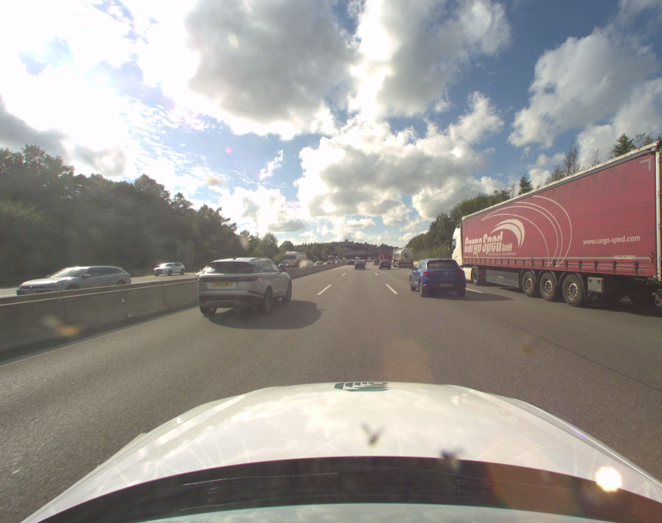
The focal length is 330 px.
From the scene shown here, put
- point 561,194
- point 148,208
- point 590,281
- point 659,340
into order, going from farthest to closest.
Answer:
point 148,208 → point 561,194 → point 590,281 → point 659,340

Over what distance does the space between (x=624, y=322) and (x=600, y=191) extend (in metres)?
3.44

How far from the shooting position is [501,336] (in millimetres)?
6120

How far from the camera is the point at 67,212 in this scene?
2016 inches

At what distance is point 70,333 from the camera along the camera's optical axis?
294 inches

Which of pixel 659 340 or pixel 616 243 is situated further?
pixel 616 243

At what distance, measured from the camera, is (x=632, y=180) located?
7084 millimetres

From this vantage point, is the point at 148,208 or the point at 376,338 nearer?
the point at 376,338

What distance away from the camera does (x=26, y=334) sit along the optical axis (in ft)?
21.8

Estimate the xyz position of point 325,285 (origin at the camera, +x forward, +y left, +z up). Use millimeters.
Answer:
(20069, 246, -1461)

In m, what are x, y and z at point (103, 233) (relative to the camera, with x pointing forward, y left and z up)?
(58.31, 37.88, 4.62)

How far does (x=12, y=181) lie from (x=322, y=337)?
202 feet

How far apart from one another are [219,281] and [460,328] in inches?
209

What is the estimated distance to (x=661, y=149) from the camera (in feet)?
20.6

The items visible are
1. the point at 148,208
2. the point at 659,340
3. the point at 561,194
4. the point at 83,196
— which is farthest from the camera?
the point at 148,208

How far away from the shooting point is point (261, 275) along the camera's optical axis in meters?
9.06

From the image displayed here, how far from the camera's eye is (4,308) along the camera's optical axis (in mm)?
6373

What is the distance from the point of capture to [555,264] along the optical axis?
398 inches

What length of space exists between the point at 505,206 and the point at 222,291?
12.3 m

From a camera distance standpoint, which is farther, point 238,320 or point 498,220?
point 498,220

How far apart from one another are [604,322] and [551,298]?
4132mm

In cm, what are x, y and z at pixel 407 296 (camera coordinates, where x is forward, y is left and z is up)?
(1306, -316, -140)

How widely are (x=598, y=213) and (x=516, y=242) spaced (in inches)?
184
